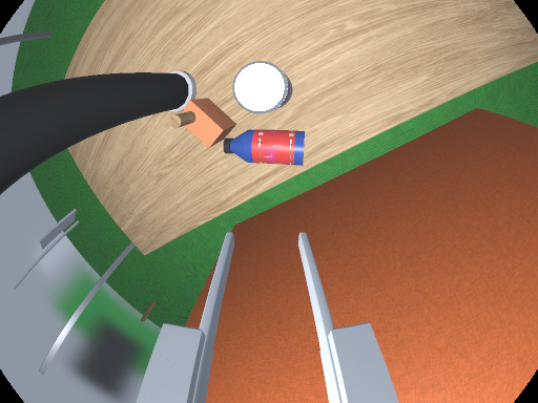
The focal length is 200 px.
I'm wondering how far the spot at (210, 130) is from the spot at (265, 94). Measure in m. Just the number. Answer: 0.123
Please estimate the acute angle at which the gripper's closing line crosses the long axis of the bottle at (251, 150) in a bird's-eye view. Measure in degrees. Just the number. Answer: 1
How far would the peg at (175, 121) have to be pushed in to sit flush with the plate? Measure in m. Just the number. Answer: 0.045
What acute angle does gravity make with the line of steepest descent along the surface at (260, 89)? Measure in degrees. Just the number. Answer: 90
